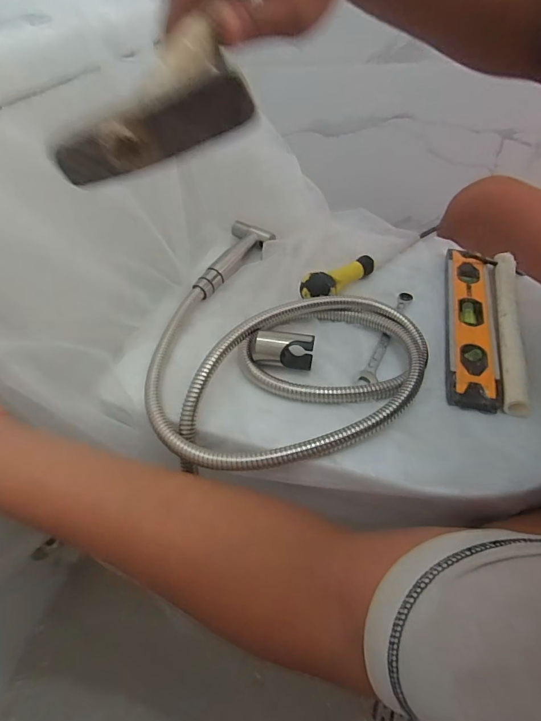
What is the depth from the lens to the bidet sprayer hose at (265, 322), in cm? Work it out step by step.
Edge pixels: (186, 293), (395, 418)
Physical size parallel to the image plane ≈ 22.2 cm
Apparent size = √((395 − 186)² + (418 − 293)²) = 244 px
Focal length ≈ 410 px
Distance from the camera = focal length × physical size ÷ apparent size = 410 × 22.2 ÷ 244 = 37.3 cm
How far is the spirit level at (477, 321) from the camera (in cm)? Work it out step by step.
Edge pixels: (471, 253), (475, 411)
Physical size parallel to the image plane ≈ 15.3 cm
Apparent size = √((475 − 471)² + (411 − 253)²) = 158 px
Distance from the camera = focal length × physical size ÷ apparent size = 410 × 15.3 ÷ 158 = 39.7 cm
